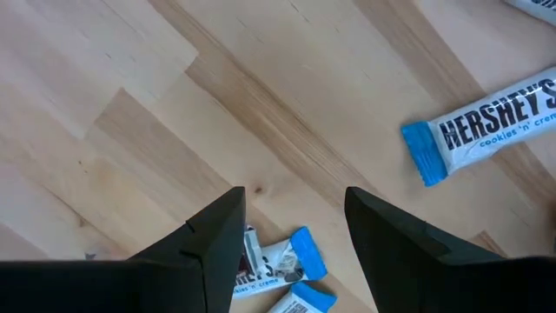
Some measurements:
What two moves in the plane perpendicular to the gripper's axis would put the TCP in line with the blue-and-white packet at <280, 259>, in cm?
It's 0.9 centimetres left and 6.2 centimetres down.
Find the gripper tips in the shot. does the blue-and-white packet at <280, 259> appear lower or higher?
The blue-and-white packet at <280, 259> is lower in the shot.
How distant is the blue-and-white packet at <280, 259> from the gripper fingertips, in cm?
It's 7.4 centimetres.
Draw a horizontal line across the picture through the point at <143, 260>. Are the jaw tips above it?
Yes.
